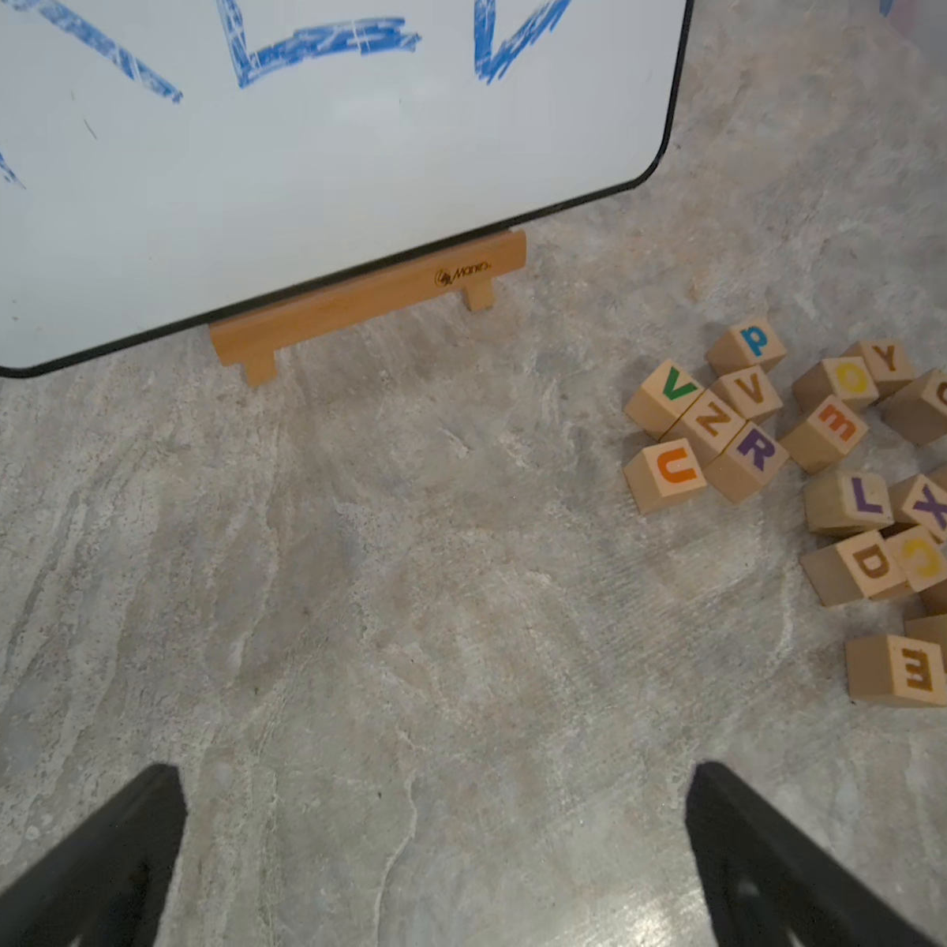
The way the block at (x=894, y=668) must go, vertically in the frame, to land at the white board at (x=168, y=179) is up.
Which way the wooden stand at (x=462, y=267) moves to reach the block at (x=894, y=668), left or right in the image: right.
Carrying the white board at (x=168, y=179) to the block at (x=894, y=668) means a horizontal move to the right in the frame.
best vertical move in the frame to get closer to the wooden stand at (x=462, y=267): up
